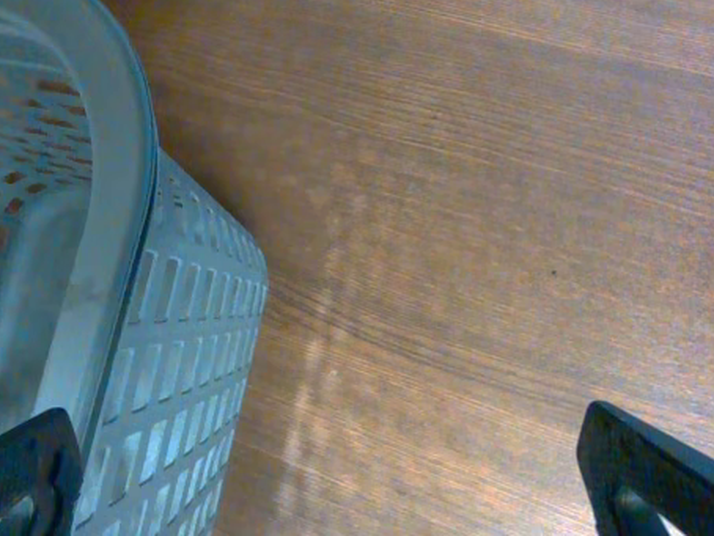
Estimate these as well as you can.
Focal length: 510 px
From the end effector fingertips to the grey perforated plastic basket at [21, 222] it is 44.1 cm.
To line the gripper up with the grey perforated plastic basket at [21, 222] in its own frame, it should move 27.0 cm to the left and 9.6 cm down.
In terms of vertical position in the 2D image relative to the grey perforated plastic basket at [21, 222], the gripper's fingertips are further down.
